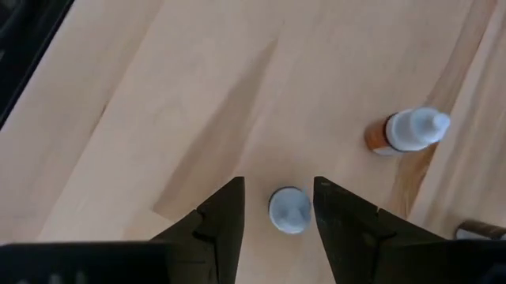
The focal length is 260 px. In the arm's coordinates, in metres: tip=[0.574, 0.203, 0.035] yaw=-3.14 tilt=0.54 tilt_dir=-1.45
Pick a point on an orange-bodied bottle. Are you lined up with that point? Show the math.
Orange-bodied bottle: pixel (405, 131)
Going straight down, the gripper lands at: (280, 186)
Gap right in the picture ≈ 0.050 m
Gap up in the picture ≈ 0.023 m
Picture right, in the arm's axes = (cos(yaw), sin(yaw)) = (cos(-3.14), sin(-3.14)) = (-1.000, -0.002)
Picture up, in the arm's axes = (-sin(yaw), cos(yaw)) = (0.002, -1.000)
Move = gap right × picture right + gap up × picture up = 0.050 × (-1.000, -0.002) + 0.023 × (0.002, -1.000) = (-0.050, -0.023) m
New position = tip + move = (0.574, 0.203) + (-0.050, -0.023) = (0.524, 0.180) m
Length of the move = √((-0.050)² + (-0.023)²) = 0.055 m
Lined up (within 0.02 m)? 0.055 ≥ 0.02, so no
